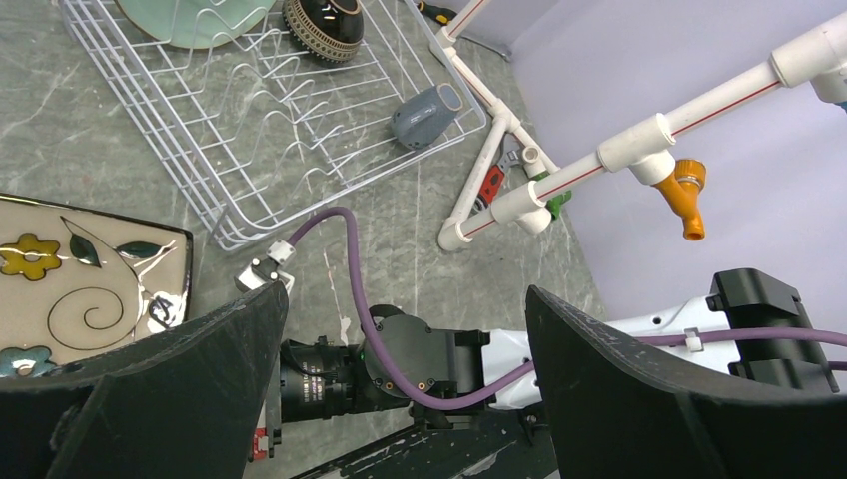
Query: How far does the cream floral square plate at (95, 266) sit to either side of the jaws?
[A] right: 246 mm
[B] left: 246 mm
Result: B
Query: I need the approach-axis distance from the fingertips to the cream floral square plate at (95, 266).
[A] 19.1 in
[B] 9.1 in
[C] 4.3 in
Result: C
